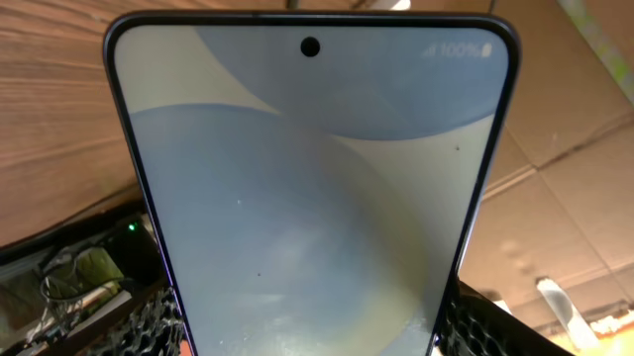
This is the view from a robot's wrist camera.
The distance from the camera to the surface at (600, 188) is 30 inches.
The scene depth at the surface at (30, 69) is 7 inches.
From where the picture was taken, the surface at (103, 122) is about 11 inches away.
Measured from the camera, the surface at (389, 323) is 3 inches away.
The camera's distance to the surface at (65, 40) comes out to 7 inches.
